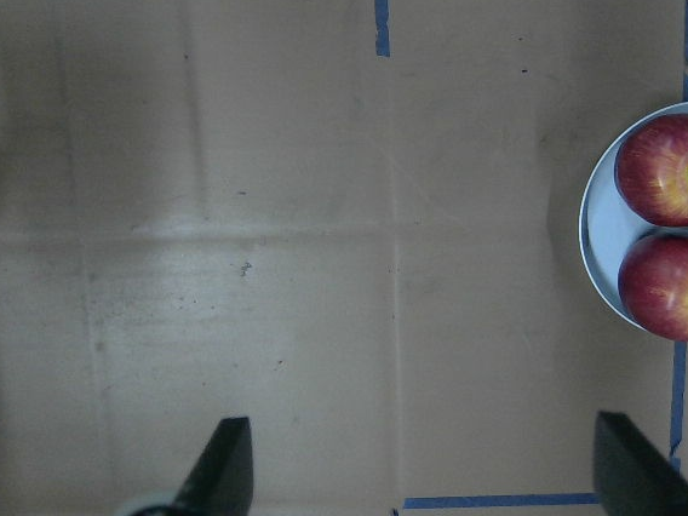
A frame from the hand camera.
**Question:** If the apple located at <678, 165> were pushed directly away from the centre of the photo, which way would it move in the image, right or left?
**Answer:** right

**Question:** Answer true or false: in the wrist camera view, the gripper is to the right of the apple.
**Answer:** false

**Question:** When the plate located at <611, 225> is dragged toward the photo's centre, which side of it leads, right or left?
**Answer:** left

